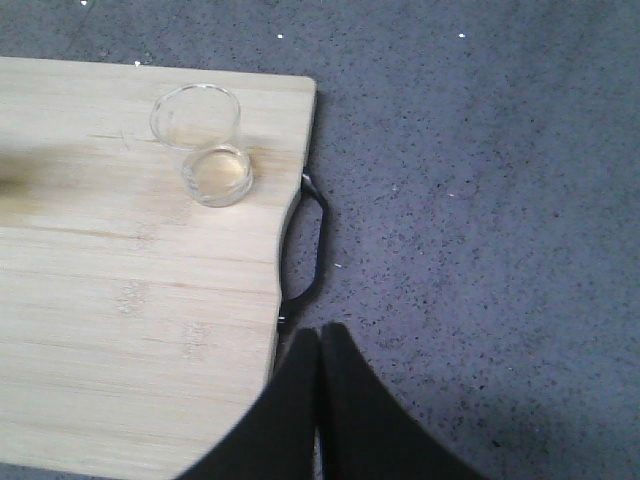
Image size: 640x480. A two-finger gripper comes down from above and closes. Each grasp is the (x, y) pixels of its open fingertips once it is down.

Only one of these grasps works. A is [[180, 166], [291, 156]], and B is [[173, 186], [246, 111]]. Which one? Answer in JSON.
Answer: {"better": "B", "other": "finger_hits_object"}

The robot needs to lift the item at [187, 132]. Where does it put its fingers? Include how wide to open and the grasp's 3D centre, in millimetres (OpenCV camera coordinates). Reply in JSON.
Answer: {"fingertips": [[147, 165], [264, 128]], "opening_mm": 73, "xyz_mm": [-71, -50, 297]}

